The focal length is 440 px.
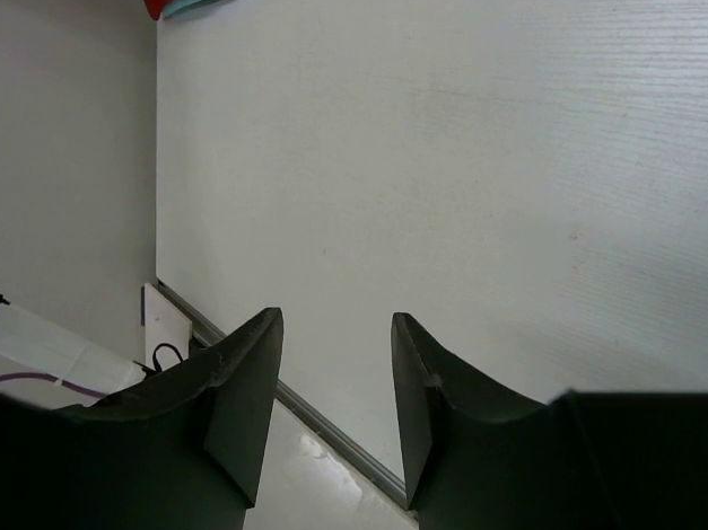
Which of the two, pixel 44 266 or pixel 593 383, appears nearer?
pixel 593 383

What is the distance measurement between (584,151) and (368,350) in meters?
0.279

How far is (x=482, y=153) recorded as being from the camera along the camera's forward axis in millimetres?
352

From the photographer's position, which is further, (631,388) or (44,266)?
(44,266)

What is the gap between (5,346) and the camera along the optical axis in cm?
50.8

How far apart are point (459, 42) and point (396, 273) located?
0.676 ft

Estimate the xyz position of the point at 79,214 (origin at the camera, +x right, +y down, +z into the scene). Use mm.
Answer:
(-472, -86, 756)

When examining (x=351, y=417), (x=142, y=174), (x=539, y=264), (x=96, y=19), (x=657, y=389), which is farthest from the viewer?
(x=142, y=174)

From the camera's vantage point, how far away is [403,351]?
121 mm

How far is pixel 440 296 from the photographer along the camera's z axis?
15.66 inches

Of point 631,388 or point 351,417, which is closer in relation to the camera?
point 631,388

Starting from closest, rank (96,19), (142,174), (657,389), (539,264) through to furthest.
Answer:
(657,389)
(539,264)
(96,19)
(142,174)

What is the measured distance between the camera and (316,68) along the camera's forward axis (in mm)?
471

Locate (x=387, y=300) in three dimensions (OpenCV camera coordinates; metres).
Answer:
(0.034, 0.036, 0.443)

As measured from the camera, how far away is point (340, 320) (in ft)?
1.633

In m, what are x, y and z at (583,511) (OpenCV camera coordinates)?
(0.019, 0.021, 0.036)

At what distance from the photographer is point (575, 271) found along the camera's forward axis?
314 mm

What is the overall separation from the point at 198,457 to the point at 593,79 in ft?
1.065

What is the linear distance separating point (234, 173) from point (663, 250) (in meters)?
0.504

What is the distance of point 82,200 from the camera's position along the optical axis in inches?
29.58

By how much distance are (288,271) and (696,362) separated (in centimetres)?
41.1

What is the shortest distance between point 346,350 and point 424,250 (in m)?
0.160

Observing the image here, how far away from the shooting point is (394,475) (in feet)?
1.549
